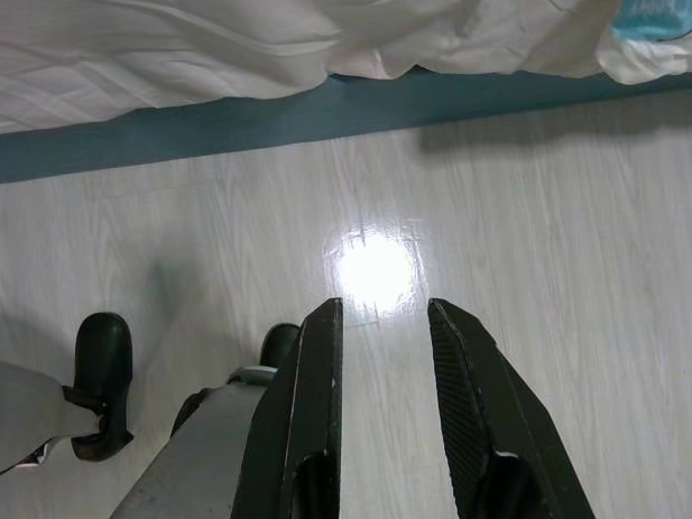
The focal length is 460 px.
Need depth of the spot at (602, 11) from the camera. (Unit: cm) 35.1 cm
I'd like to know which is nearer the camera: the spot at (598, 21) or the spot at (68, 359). the spot at (598, 21)
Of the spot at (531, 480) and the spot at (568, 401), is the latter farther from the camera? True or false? true
